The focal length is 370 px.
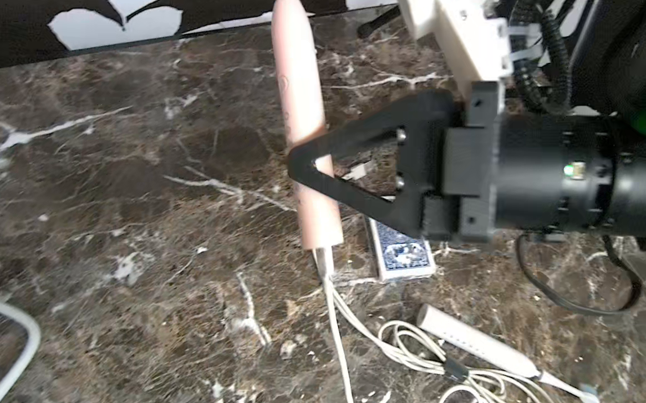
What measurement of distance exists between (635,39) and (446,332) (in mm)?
295

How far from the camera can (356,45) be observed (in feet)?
1.86

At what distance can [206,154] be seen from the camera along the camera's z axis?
0.42 metres

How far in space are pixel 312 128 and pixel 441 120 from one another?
0.08 m

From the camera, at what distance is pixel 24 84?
0.41m

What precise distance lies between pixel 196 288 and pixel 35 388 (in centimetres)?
13.0

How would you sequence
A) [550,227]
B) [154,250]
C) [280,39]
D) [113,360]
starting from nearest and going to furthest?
[550,227], [280,39], [113,360], [154,250]

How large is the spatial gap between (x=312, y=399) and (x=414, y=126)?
25.9cm

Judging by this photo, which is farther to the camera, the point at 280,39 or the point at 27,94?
the point at 27,94

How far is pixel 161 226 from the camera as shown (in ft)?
1.23

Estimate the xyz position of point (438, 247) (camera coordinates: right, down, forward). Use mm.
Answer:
(140, 52, 436)

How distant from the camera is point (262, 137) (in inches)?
17.76

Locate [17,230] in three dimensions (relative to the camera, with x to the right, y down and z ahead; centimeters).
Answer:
(-26.2, 2.5, 34.7)

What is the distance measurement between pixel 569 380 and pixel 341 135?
402mm

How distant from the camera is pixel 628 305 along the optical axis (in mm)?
458

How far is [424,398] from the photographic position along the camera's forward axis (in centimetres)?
35.0

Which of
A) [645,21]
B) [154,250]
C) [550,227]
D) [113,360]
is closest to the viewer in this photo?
[645,21]

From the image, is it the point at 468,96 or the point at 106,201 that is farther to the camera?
the point at 106,201

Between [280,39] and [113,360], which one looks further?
[113,360]

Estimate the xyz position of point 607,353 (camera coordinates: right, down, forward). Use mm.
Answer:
(349, 174, 419)

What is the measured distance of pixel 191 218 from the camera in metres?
0.39

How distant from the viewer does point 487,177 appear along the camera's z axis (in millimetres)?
151

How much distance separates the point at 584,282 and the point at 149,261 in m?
0.52
